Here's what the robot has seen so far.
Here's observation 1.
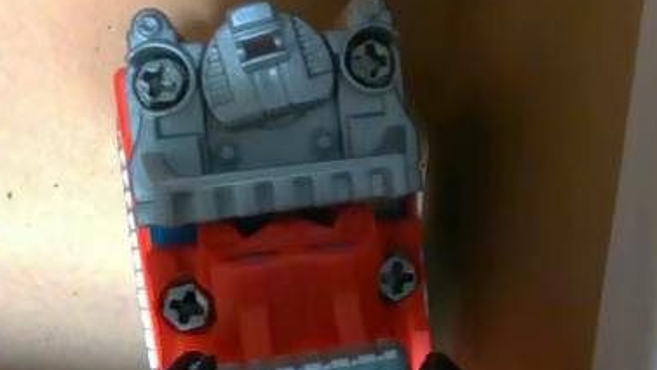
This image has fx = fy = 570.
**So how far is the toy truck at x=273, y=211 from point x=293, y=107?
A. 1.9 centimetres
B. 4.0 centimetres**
A

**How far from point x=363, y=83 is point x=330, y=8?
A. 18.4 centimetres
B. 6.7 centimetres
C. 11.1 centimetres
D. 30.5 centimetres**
B

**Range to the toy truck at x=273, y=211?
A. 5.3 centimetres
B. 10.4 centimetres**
B

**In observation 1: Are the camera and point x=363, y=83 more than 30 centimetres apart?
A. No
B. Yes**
A

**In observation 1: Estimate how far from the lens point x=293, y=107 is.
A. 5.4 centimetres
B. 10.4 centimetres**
B

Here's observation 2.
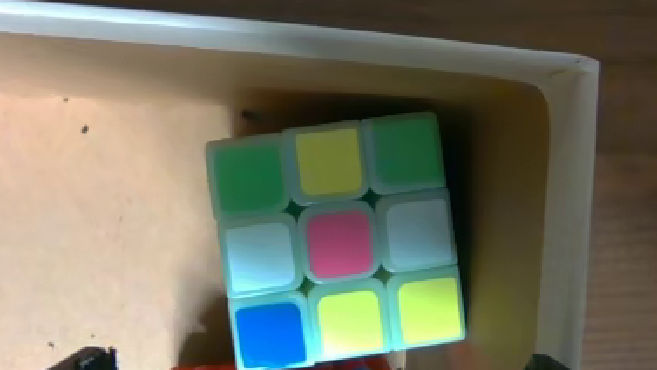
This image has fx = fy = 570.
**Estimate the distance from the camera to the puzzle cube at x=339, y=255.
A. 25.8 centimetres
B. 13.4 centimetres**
B

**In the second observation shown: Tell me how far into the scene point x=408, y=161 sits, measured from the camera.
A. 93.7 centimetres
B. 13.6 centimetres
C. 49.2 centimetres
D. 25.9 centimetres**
B

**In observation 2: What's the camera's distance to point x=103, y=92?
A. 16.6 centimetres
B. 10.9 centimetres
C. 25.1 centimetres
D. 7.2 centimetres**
A

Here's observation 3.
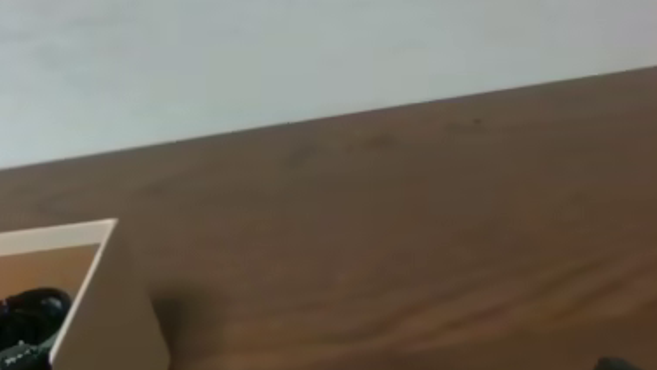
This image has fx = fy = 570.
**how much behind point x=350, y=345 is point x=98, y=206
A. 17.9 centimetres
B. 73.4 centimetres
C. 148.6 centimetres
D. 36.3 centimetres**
A

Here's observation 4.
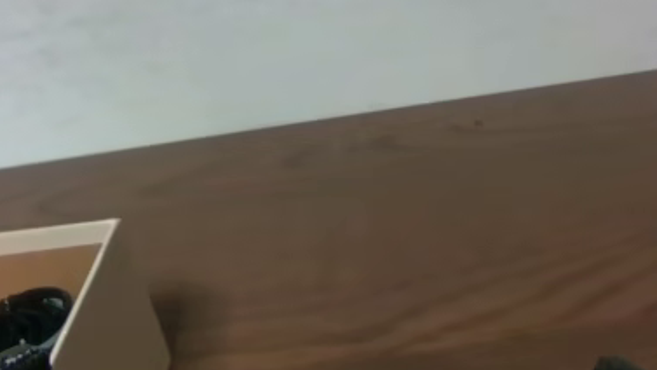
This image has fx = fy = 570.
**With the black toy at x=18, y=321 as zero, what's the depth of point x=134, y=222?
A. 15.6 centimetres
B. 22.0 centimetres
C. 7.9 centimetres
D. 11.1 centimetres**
B

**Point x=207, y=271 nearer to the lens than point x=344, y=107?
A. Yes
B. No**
A

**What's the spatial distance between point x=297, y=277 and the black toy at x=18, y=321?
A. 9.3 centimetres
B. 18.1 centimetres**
B

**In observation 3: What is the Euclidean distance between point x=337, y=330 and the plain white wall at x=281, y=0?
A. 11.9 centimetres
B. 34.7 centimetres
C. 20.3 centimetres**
B

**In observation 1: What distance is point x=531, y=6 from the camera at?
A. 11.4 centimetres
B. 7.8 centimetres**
A

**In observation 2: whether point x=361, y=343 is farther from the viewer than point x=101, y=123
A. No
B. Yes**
A

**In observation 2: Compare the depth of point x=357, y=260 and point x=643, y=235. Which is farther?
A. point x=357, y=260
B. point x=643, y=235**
B

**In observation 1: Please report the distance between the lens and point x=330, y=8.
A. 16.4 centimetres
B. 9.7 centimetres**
A

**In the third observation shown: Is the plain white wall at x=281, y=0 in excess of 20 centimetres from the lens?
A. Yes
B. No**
A

